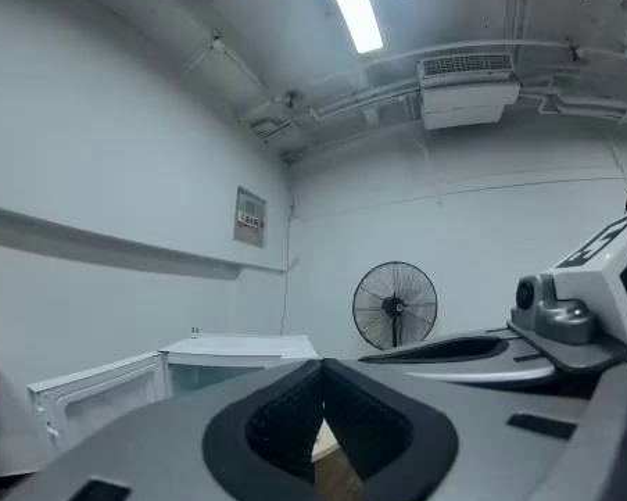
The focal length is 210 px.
How big is the depth gap between the spot at pixel (294, 99) and the microwave at pixel (232, 357)?
1.17 metres.
Taking depth into account, what's the distance between the spot at pixel (473, 117) and the microwave at pixel (232, 357)?
2.75 metres.
Estimate the real-world distance between the spot at pixel (149, 222) and the spot at pixel (389, 146).
2.50 metres.
What's the z-distance of the spot at pixel (404, 153) from the camera?
2.17 metres.
What's the straight distance from the spot at pixel (294, 99) over to the spot at pixel (404, 153)?
1.35 metres.
